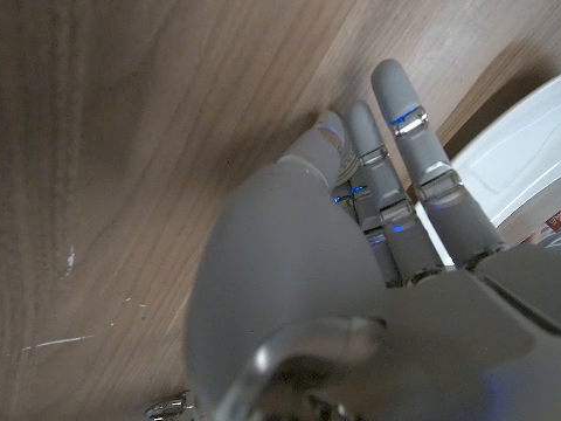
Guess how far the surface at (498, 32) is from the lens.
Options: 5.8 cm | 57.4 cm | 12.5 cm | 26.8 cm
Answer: 12.5 cm
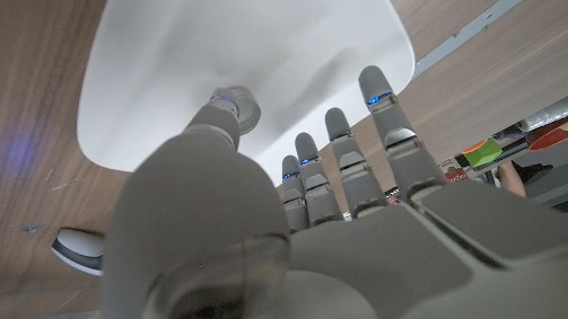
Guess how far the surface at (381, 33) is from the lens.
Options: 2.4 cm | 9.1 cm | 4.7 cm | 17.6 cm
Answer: 17.6 cm
